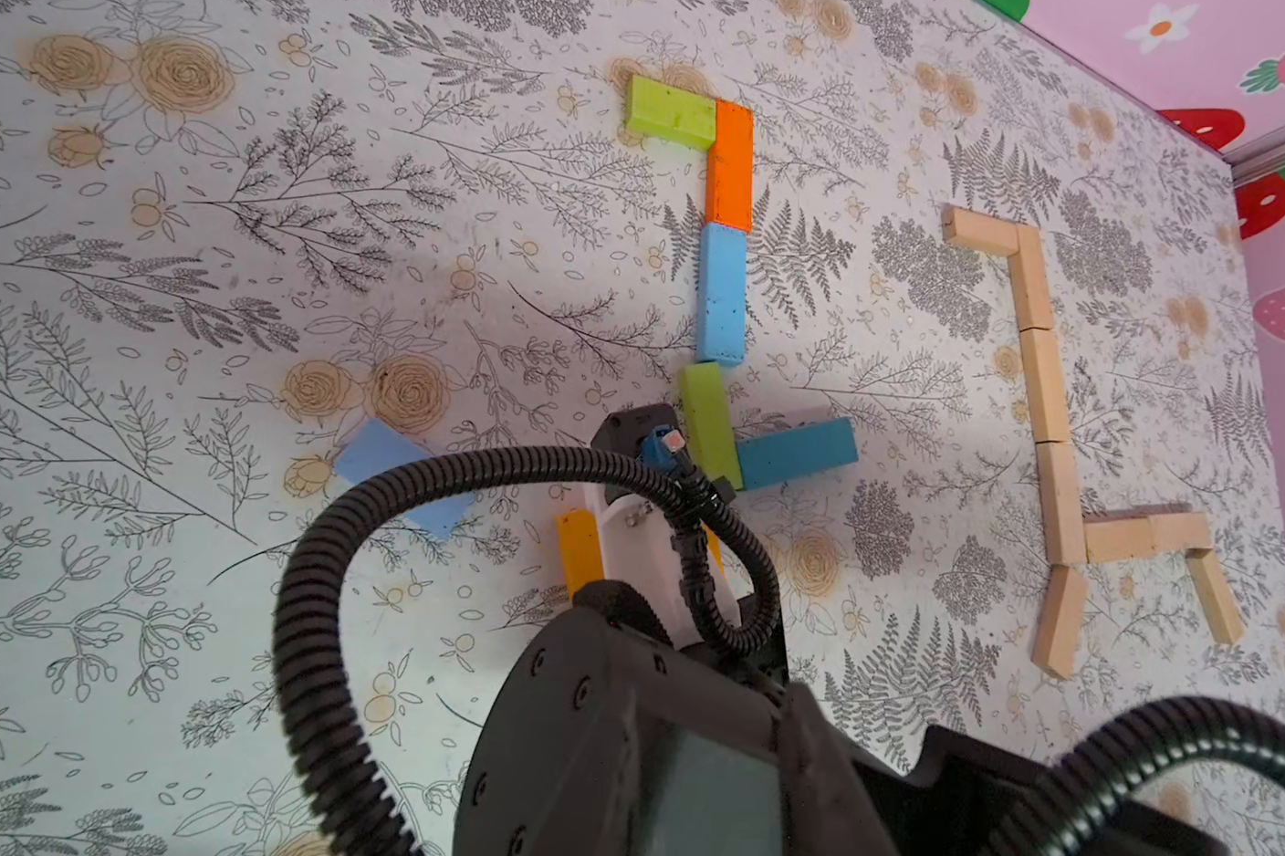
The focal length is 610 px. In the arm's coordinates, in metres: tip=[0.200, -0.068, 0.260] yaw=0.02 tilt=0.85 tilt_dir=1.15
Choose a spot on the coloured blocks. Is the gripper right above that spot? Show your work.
Coloured blocks: pixel (721, 293)
Going straight down, the gripper lands at: (502, 594)
Offset right in the picture ≈ 0.115 m
Offset up in the picture ≈ 0.165 m
Picture right, in the arm's axes = (cos(yaw), sin(yaw)) = (cos(0.02), sin(0.02)) = (1.000, 0.020)
Picture up, in the arm's axes = (-sin(yaw), cos(yaw)) = (-0.020, 1.000)
Move = offset right × picture right + offset up × picture up = 0.115 × (1.000, 0.020) + 0.165 × (-0.020, 1.000) = (0.112, 0.167) m
Target = tip + move = (0.200, -0.068) + (0.112, 0.167) = (0.312, 0.099) m
Length of the move = √(0.112² + 0.167²) = 0.201 m
Lined up (within 0.02 m)? 0.201 ≥ 0.02, so no
